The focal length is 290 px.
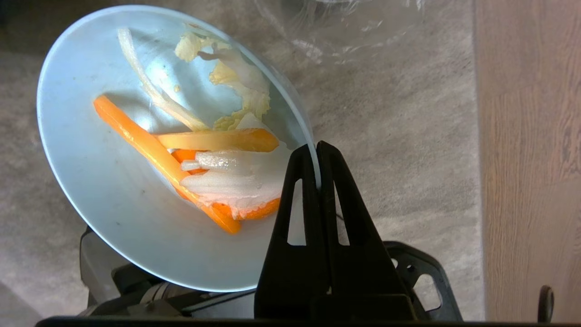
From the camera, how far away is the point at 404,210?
2.728 ft

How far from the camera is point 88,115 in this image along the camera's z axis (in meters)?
0.126

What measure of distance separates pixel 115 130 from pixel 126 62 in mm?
31

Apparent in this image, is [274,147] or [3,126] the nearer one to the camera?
[274,147]

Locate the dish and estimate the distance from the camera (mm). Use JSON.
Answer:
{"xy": [136, 181], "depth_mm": 148}

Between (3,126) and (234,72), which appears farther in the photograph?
(3,126)

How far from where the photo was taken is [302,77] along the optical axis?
0.663m

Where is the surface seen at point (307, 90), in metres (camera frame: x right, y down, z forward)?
(0.037, -0.172, 0.675)

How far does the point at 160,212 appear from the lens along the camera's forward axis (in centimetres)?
15.1

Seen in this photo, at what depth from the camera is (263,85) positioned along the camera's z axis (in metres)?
0.124

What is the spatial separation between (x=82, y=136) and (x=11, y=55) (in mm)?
752

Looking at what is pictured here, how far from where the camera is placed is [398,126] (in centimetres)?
71.6

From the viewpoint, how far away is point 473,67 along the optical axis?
65.7cm

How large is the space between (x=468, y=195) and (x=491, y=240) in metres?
0.214

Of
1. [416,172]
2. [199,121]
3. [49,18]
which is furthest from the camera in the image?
[416,172]

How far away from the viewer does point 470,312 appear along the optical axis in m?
1.034

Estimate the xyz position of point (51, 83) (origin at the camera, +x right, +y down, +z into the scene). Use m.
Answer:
(-0.089, -0.030, 0.107)

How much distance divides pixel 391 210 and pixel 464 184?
0.685ft
